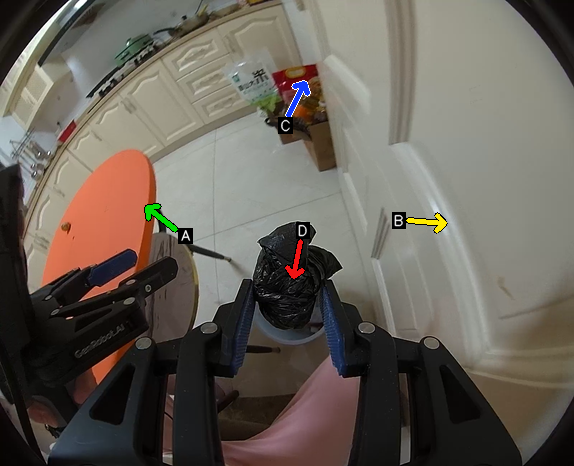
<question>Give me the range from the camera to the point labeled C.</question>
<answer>0.968 m</answer>
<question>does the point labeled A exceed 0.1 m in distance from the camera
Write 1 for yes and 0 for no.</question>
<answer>1</answer>
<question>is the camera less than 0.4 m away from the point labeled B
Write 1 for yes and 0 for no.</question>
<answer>1</answer>
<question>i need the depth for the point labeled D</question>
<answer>0.110 m</answer>
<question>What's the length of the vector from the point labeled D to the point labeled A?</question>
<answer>0.241 m</answer>
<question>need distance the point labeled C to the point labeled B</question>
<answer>1.112 m</answer>
